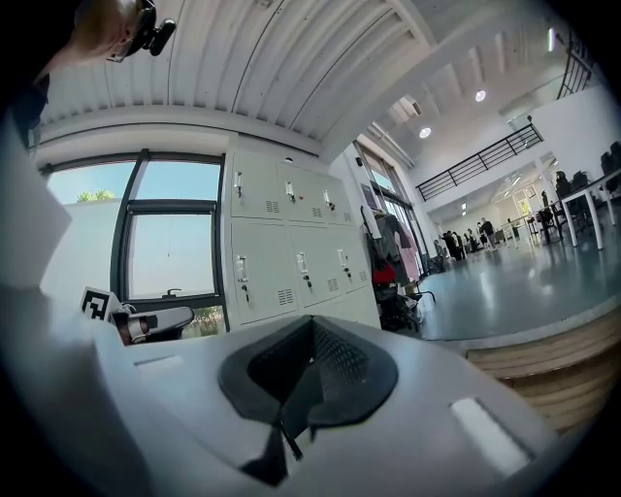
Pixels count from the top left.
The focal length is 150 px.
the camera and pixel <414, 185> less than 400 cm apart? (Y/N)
N
